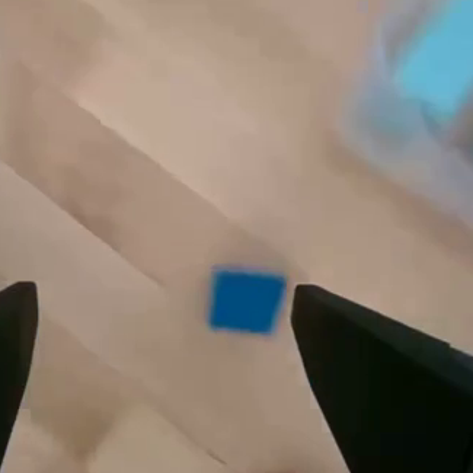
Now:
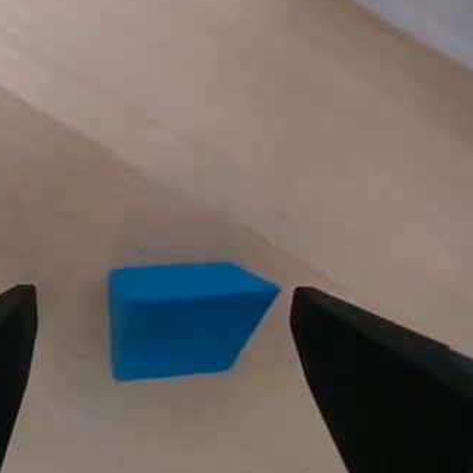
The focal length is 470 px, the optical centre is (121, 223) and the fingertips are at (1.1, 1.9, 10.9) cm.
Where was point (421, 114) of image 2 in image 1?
[384, 212]
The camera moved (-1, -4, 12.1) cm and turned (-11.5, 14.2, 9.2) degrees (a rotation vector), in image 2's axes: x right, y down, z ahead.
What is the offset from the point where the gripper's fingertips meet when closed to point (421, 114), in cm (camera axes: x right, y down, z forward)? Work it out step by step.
Match in image 1: (384, 212)
Lens distortion: small
Corrected for the turn = (384, 212) rotated by (11.5, -14.2, -9.2) degrees = (241, 91)
Shift in x = 241 − 421 = -180 px
Pixels from centre = 241 − 121 = 120 px
Depth = (focal length × move right − pixels from centre × move ahead) ÷ shift = (470 × (-1) − 120 × 12.1) ÷ (-180) = (-470 − 1452) ÷ (-180) = -1922 ÷ (-180) = 10.7 cm
Right of the camera = (x − centre x) × depth ÷ focal length = (421 − 121) × 10.7 ÷ 470 = 6.8 cm
Down from the camera = (y − centre y) × depth ÷ focal length = (114 − 223) × 10.7 ÷ 470 = -2.5 cm
Offset = (right, down, depth) − fingertips = (6.8, -2.5, 10.7) − (1.1, 1.9, 10.9) = (5.7, -4.4, -0.2) cm
Is that point where the fingertips would close? no
